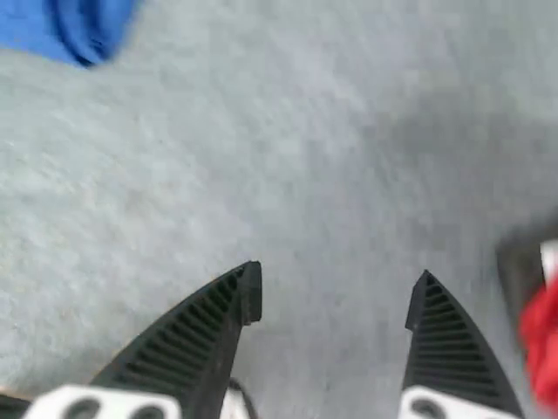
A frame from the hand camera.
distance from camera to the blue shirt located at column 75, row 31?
8.2 in
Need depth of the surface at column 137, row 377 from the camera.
3.2 in
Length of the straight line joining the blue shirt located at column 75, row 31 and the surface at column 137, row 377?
7.8 in
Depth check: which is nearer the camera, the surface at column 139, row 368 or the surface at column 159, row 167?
the surface at column 139, row 368
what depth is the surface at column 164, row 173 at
9.2 in
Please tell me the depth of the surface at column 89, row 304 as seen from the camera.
9.8 in
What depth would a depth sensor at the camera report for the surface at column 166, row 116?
8.9 in
